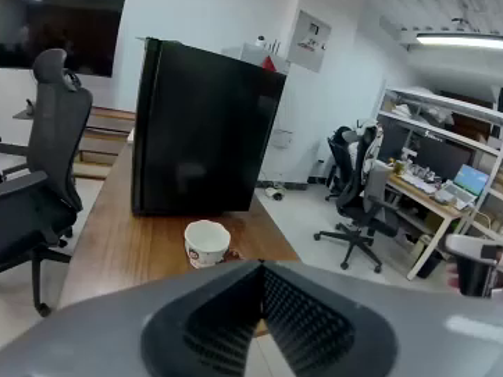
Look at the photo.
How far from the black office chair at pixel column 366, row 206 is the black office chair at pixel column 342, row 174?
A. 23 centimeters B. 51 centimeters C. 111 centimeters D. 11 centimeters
C

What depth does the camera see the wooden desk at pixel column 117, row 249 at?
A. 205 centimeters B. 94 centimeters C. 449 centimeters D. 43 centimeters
D

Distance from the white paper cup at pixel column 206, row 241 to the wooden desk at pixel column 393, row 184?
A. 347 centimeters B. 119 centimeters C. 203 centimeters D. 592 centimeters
C

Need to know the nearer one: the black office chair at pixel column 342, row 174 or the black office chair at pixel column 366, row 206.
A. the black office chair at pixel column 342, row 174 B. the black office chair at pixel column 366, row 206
B

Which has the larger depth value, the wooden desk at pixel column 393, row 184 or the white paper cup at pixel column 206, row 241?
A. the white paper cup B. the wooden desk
B

